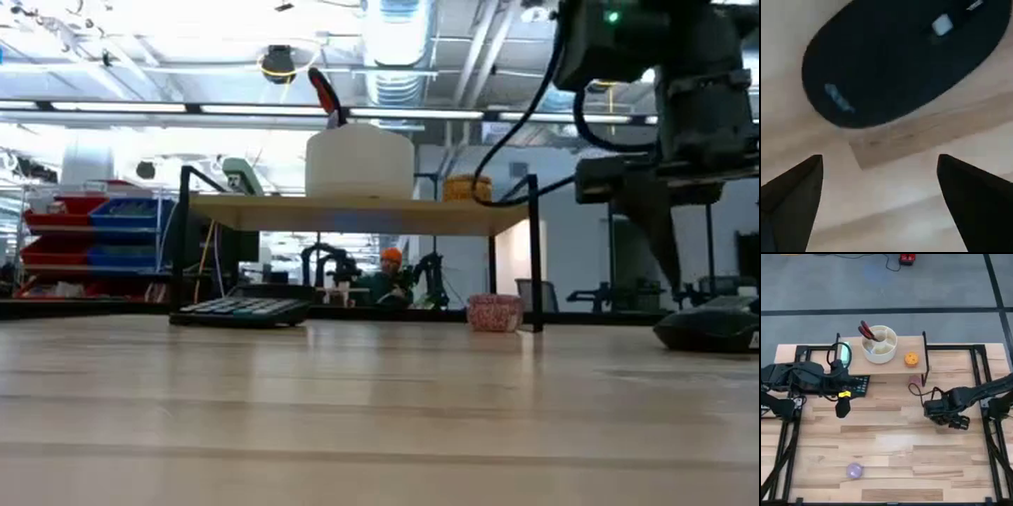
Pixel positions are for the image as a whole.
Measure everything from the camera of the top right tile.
The spot at (859,130) or the black mouse at (905,59): which one is nearer the camera? Answer in a sentence.
In the comparison between the spot at (859,130) and the black mouse at (905,59), the closer to the camera is the black mouse at (905,59).

What's the distance from my viewpoint to the spot at (897,165), in meters? Answer in a sentence.
The distance between the lens and the spot at (897,165) is 0.15 metres.

I want to know how far the spot at (888,218) is from the camera. In meters, please. Tell me briefly.
The spot at (888,218) is at a depth of 0.18 metres.

What's farther from the viewpoint: the spot at (781,78) or the spot at (911,224)? Answer in a sentence.
Depth comparison of the spot at (781,78) and the spot at (911,224): the farther is the spot at (911,224).

